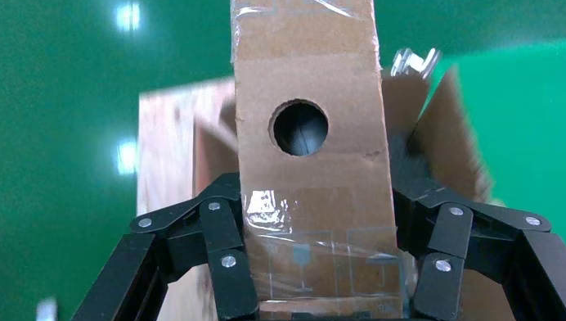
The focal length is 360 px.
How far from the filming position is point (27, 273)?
59.3cm

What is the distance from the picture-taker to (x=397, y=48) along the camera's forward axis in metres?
0.56

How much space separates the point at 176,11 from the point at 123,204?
1.149 feet

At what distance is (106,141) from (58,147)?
0.09 m

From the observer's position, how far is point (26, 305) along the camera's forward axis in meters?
0.58

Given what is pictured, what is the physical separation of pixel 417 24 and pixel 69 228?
0.66 meters

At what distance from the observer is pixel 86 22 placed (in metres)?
0.66

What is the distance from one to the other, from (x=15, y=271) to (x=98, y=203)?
17.8 centimetres

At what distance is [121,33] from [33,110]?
8.32 inches

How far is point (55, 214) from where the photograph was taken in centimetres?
60.3

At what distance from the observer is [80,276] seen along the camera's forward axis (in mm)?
580

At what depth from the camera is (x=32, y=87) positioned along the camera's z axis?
654mm

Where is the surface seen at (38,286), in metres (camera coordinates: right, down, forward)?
(-0.400, 0.205, 0.587)

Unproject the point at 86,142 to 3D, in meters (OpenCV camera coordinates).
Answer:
(-0.340, -0.032, 0.617)

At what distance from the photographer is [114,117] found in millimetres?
617

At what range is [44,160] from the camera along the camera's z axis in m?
0.62

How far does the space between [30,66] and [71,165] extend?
0.719 ft

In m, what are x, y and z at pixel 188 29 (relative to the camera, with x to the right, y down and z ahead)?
(-0.166, -0.230, 0.622)
